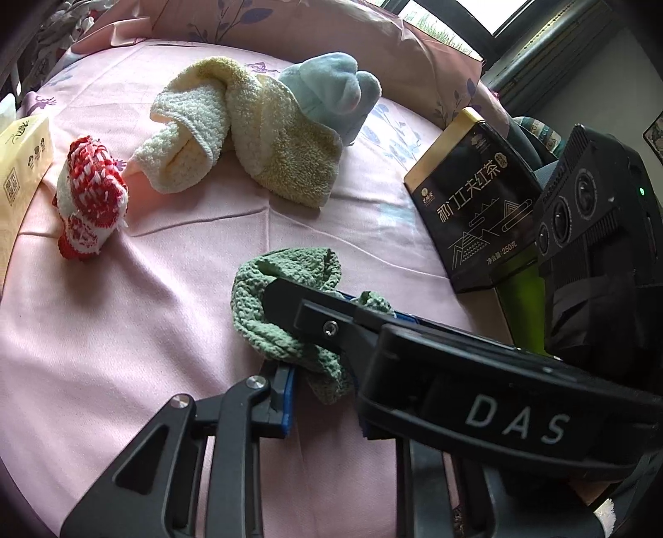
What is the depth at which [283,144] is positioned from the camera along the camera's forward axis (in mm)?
161

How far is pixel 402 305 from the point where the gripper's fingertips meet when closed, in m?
0.07

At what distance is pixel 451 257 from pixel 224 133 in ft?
0.72

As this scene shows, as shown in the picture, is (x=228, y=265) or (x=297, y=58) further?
(x=297, y=58)

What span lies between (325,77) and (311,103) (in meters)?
0.03

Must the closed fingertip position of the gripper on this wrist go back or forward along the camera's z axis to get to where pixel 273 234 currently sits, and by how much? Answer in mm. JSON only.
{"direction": "forward", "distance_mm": 30}

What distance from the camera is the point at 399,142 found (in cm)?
33.6

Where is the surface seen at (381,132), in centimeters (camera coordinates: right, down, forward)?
(7.1, -20.3, 32.7)

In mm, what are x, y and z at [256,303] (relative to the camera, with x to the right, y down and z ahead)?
(-32, 13, 103)

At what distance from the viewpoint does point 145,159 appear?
10.5 centimetres

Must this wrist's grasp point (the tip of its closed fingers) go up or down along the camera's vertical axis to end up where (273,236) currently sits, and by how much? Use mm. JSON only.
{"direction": "up", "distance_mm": 57}

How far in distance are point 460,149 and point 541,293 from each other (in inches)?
6.89

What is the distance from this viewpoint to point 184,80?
13.2 cm

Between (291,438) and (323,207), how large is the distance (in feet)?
0.53

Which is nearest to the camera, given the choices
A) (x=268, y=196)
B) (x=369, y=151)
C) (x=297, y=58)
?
(x=268, y=196)

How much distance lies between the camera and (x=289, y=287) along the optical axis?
3.71 inches

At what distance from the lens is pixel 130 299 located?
0.10m

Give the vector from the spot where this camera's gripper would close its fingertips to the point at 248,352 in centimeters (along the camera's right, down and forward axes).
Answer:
(-4.2, 0.6, -1.3)

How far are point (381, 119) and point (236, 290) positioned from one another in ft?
1.25

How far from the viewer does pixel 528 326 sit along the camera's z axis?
8.61 inches

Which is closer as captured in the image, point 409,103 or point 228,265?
point 228,265

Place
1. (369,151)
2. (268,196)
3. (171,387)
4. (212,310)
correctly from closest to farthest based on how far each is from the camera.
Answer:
(171,387) → (212,310) → (268,196) → (369,151)

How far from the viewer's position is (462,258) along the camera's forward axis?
21.2 cm

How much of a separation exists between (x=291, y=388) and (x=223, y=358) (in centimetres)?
4.7

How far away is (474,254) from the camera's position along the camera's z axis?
200 mm

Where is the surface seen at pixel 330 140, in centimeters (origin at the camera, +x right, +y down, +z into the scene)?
(-0.1, -10.2, 18.0)

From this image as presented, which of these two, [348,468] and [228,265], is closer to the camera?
[348,468]
